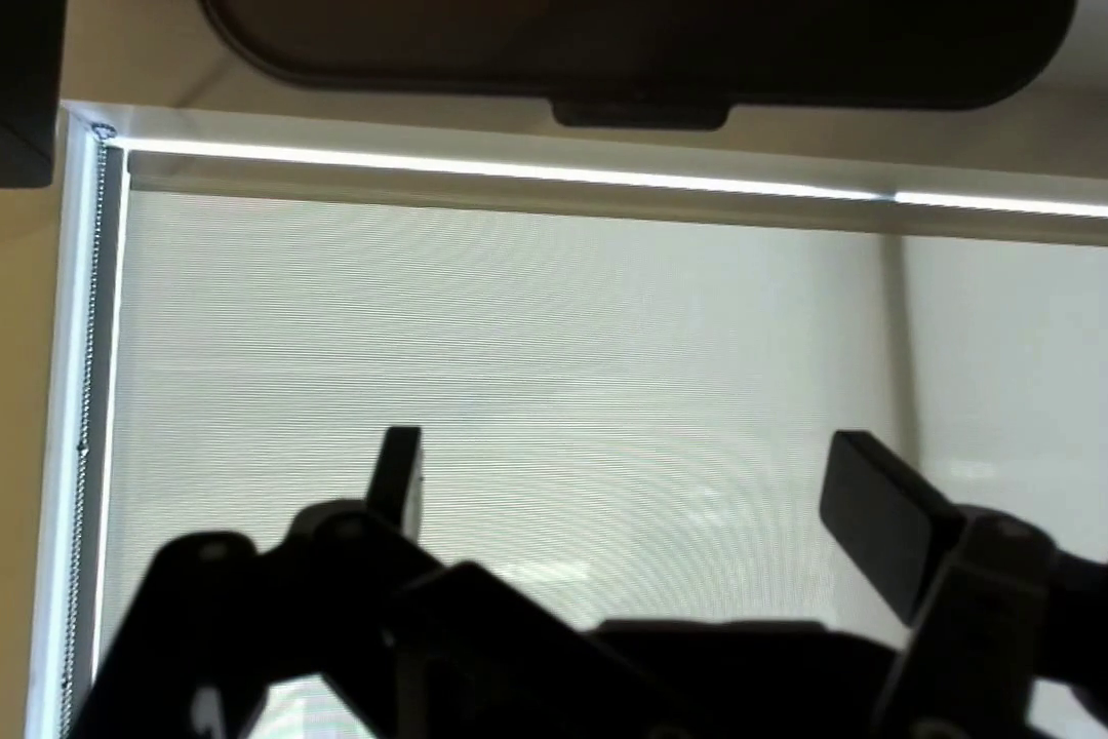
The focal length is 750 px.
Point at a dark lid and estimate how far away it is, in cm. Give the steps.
Pixel: (639, 46)
Opposite edges: (252, 65), (1047, 65)
Size in pixels = 1047 − 252 = 795 px
Physical size ≈ 20.2 cm
Distance = focal length × physical size ÷ size in pixels = 750 × 20.2 ÷ 795 = 19.1 cm
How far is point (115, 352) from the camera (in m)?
0.721
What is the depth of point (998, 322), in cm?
81.5
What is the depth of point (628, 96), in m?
0.190
